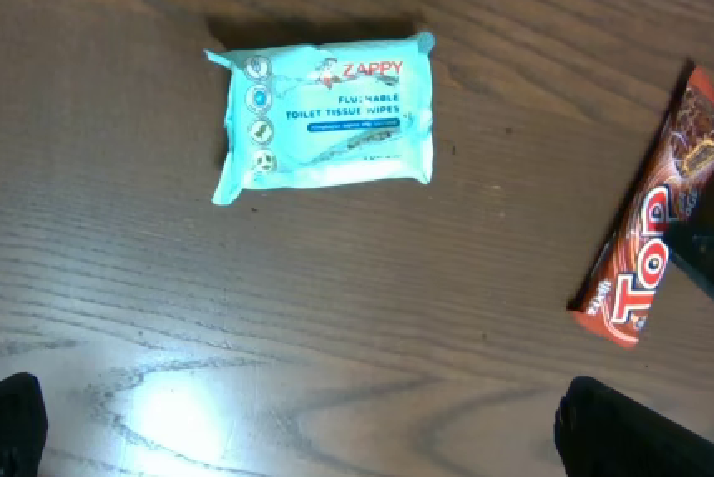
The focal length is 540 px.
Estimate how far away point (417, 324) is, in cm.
34.2
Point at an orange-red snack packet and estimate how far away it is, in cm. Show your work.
Position in the image: (704, 113)
Opposite edges: (630, 192), (685, 220)
Apparent size = √((685 − 630)² + (220 − 192)²) = 62 px
Real size ≈ 3.9 cm
Distance = focal length × real size ÷ apparent size = 540 × 3.9 ÷ 62 = 34.0 cm
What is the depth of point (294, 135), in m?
0.27
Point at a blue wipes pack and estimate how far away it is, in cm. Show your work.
Position in the image: (329, 122)
Opposite edges: (226, 127), (431, 109)
Apparent size = √((431 − 226)² + (127 − 109)²) = 206 px
Real size ≈ 10.9 cm
Distance = focal length × real size ÷ apparent size = 540 × 10.9 ÷ 206 = 28.6 cm
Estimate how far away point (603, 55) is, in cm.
33.7
